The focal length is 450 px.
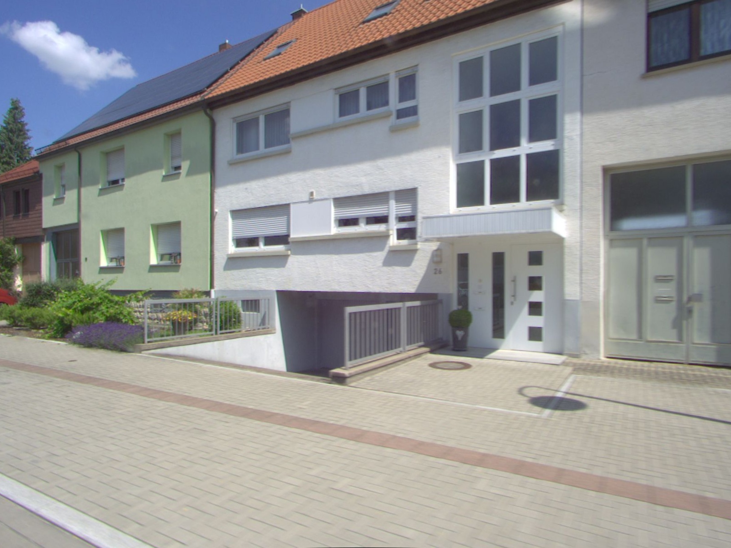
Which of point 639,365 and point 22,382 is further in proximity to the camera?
point 639,365

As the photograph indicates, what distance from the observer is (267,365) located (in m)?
12.3

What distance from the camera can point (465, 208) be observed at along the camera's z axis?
9.77 m

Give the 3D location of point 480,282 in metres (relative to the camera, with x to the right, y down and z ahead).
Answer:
(2.47, 0.18, 9.66)

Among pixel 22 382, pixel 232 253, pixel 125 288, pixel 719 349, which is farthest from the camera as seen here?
pixel 125 288

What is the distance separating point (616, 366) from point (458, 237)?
3492mm

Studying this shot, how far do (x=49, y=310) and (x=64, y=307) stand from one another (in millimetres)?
2951

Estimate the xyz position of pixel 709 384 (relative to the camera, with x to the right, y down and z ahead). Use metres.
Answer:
(5.04, 1.56, 6.60)

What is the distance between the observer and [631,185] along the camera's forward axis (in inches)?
328

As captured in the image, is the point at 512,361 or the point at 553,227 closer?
the point at 553,227

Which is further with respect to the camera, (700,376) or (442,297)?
(442,297)

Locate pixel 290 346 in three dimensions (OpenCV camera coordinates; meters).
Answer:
(-2.19, 2.04, 13.07)

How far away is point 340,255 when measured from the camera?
11.5 metres

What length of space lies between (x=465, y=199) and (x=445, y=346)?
3.43 meters

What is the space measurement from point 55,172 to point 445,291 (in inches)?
736

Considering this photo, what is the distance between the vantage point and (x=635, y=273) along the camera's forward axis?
828 cm

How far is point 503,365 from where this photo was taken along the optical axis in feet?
25.7

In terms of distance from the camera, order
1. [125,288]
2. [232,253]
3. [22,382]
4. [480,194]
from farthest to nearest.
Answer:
[125,288]
[232,253]
[480,194]
[22,382]

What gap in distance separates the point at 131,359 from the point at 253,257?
517cm

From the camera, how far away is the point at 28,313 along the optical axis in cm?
1383

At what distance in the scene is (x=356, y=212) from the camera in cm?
1127

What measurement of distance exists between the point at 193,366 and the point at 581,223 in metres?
7.54

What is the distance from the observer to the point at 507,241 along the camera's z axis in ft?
30.4
